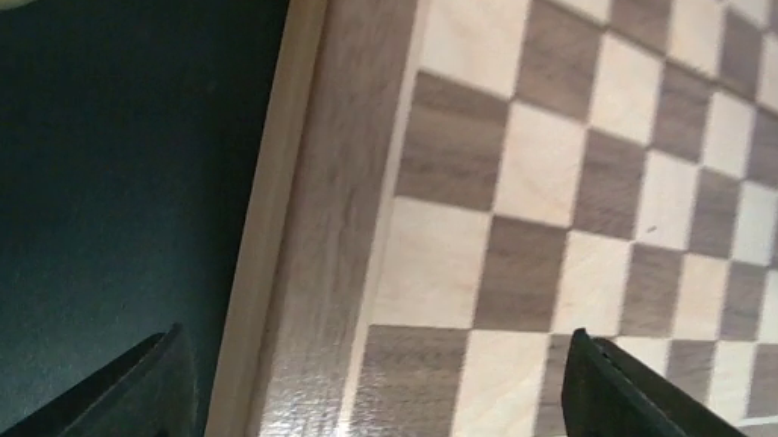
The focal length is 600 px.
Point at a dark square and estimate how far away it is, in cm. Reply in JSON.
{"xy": [454, 132], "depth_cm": 14.8}
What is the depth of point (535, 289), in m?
0.17
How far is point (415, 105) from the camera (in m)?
0.14
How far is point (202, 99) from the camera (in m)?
0.14
